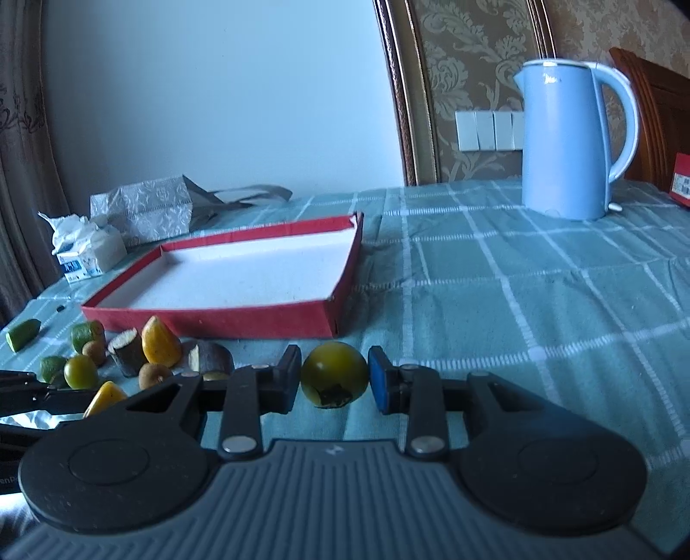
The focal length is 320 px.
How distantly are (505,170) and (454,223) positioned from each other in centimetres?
37.0

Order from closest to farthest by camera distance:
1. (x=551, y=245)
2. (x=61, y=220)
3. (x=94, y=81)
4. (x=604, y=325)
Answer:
(x=604, y=325), (x=551, y=245), (x=61, y=220), (x=94, y=81)

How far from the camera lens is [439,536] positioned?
35 millimetres

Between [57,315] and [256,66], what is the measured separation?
0.727 meters

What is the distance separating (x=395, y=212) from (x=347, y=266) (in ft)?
0.776

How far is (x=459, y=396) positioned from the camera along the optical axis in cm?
8.1

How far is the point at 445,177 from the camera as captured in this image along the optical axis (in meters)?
0.672

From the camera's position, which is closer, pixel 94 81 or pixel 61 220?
pixel 61 220

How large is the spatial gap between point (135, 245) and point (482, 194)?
686 millimetres

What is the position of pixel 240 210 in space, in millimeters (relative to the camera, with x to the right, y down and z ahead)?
(-204, -142, 682)

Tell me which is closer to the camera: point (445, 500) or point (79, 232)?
point (445, 500)

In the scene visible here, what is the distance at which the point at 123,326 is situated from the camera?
0.289 meters

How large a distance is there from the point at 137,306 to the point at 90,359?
130 millimetres

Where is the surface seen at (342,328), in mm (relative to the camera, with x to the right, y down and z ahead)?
(7, 43, 252)

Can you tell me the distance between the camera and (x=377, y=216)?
0.485 meters

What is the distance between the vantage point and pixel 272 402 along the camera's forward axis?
8.9 cm

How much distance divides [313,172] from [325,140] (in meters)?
0.089

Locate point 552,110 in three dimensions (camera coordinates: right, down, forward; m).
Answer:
(0.306, -0.228, 0.328)

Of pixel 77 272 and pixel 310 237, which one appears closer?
pixel 310 237

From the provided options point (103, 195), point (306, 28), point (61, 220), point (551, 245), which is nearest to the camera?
point (551, 245)

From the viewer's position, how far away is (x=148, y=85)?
736mm

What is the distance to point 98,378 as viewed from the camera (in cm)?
22.6

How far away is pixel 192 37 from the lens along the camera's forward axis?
65.7cm
